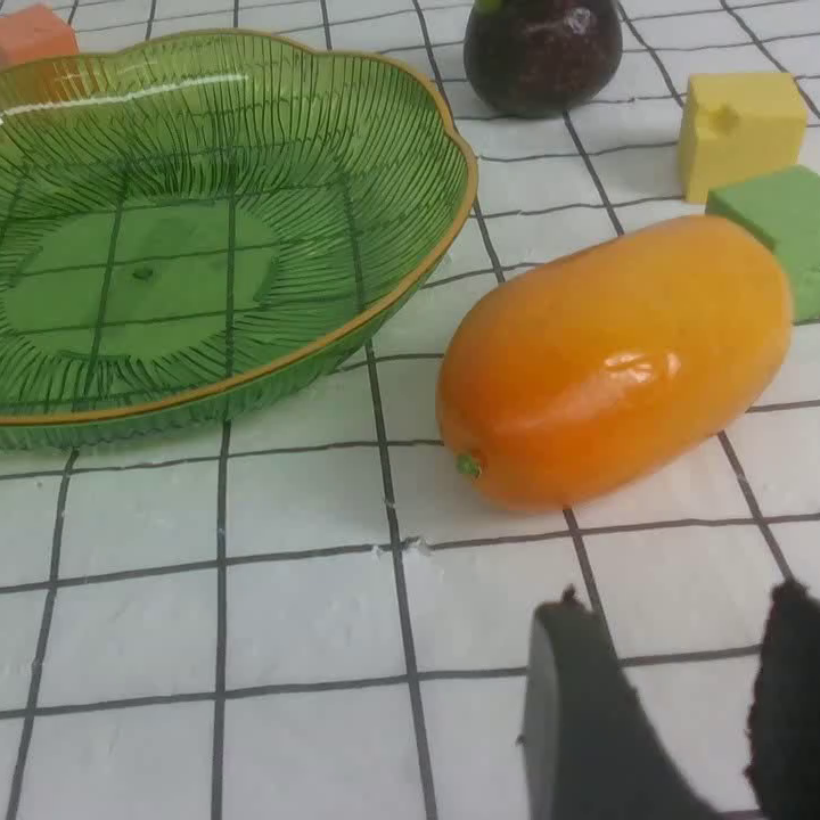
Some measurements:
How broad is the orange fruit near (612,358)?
Close to 5.9 cm.
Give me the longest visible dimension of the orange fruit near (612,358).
My estimate is 10.4 cm.
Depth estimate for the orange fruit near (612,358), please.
Close to 24.9 cm.
